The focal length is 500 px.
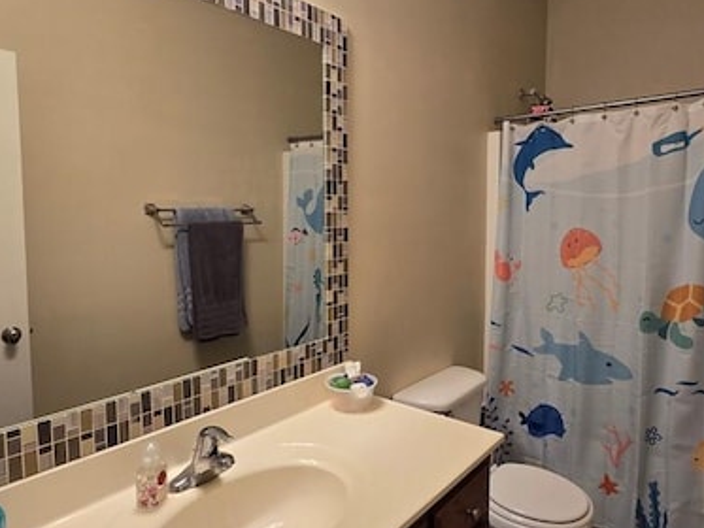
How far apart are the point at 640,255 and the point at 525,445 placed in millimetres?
998

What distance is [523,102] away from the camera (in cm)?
252

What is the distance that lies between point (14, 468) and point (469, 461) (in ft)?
2.92

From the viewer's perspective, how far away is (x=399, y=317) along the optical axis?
71.8 inches

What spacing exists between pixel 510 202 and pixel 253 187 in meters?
1.32

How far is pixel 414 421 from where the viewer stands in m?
1.38

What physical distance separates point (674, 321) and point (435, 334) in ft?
3.00

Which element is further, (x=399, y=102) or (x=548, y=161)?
(x=548, y=161)

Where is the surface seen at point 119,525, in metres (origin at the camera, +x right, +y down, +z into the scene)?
(-0.42, 0.48, 0.98)

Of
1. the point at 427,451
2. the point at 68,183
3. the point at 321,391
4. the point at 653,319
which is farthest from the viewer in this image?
the point at 653,319

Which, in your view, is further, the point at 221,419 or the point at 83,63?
the point at 221,419

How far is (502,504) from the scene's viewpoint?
166cm

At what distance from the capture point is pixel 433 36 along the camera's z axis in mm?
1861

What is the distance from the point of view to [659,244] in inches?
72.8

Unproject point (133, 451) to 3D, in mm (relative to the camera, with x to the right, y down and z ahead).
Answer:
(-447, 386, 1095)

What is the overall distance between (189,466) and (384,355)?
801mm

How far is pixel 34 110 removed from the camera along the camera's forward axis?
946 mm

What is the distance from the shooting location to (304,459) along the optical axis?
1206 mm

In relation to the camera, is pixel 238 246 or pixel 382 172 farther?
pixel 382 172

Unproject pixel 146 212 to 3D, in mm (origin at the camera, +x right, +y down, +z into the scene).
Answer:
(-439, -115, 1122)

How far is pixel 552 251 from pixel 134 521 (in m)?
1.79

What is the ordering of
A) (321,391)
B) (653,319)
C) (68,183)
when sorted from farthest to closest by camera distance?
(653,319) → (321,391) → (68,183)

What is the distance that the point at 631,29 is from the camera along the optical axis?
2.43 m
